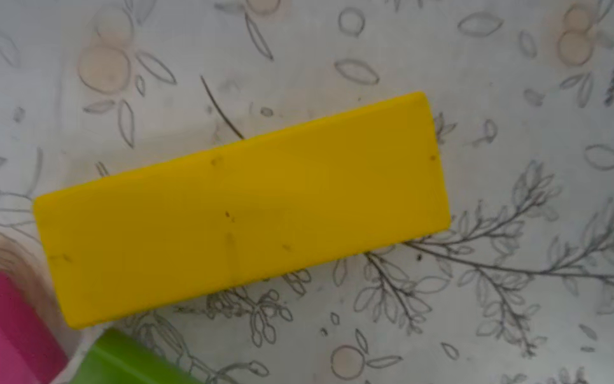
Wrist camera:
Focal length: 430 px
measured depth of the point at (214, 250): 9.5 cm
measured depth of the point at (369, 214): 9.8 cm
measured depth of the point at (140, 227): 9.2 cm
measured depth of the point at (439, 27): 11.6 cm
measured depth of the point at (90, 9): 10.5 cm
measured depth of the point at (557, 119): 12.1 cm
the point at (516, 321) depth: 12.0 cm
